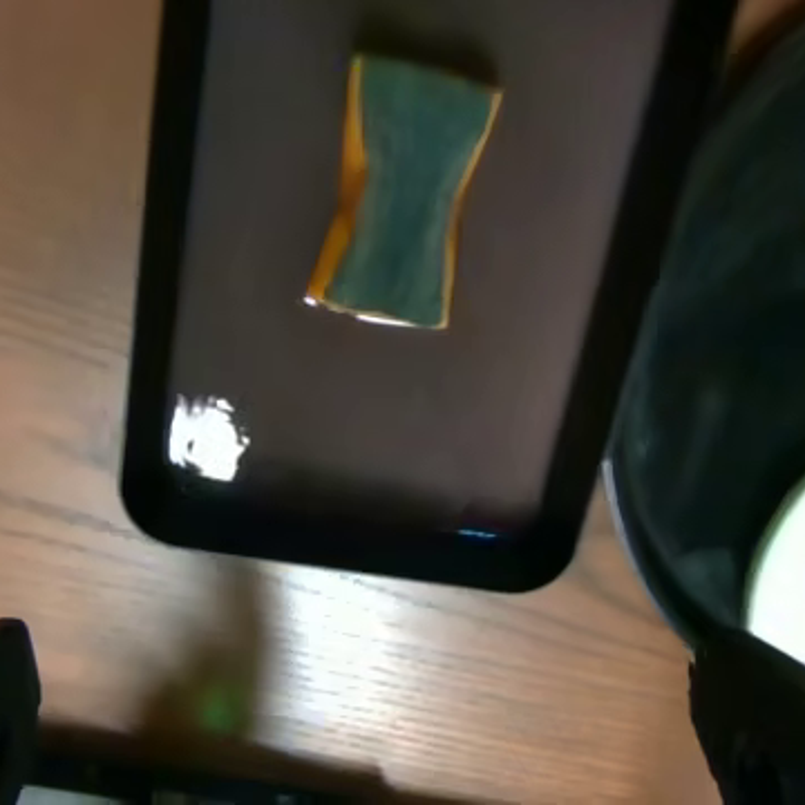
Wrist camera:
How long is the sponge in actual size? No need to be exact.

Around 91 millimetres.

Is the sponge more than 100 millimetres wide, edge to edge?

No.

